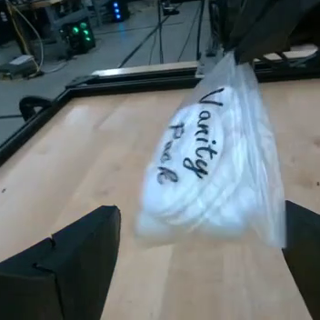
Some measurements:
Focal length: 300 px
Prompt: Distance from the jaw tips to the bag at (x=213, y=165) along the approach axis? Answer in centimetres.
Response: Approximately 0.8cm.

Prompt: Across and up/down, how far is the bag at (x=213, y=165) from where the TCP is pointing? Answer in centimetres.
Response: About 0.6cm to the right and 1.5cm up.

